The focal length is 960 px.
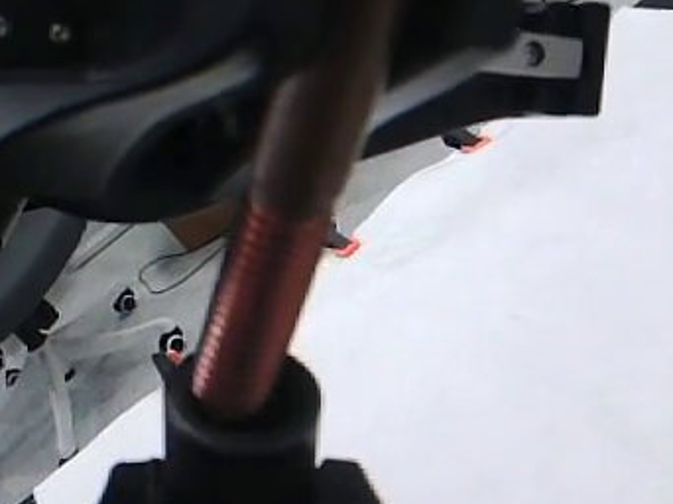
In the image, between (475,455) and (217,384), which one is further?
(475,455)

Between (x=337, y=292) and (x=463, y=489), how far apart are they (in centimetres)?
23.7

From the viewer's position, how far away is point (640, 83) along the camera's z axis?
0.721 m

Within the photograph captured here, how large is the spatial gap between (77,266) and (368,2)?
332.7 centimetres

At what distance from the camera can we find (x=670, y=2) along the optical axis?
0.795m

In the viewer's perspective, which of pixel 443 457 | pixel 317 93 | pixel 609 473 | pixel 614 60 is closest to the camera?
pixel 317 93

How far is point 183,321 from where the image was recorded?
8.444 ft

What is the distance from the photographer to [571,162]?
0.691 m

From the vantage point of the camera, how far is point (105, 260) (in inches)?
125.96

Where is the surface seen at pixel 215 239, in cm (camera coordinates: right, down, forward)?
(-35.8, -3.8, 286.3)

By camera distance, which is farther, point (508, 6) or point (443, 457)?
point (443, 457)

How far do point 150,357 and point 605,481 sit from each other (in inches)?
82.87

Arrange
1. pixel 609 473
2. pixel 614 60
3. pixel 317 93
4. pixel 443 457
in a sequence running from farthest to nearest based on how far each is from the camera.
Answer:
pixel 614 60, pixel 443 457, pixel 609 473, pixel 317 93

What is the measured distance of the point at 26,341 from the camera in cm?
252.5

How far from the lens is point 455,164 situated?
0.773 metres

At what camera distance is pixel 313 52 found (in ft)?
0.286

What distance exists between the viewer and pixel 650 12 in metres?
0.790

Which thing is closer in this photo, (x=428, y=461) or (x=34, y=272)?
(x=428, y=461)

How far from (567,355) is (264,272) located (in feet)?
1.580

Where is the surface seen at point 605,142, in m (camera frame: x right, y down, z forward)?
(0.182, -0.075, 0.689)

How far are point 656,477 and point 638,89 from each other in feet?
1.108

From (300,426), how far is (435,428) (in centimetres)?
47.3

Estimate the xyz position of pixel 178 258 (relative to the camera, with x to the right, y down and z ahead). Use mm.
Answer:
(-474, 21, 2884)
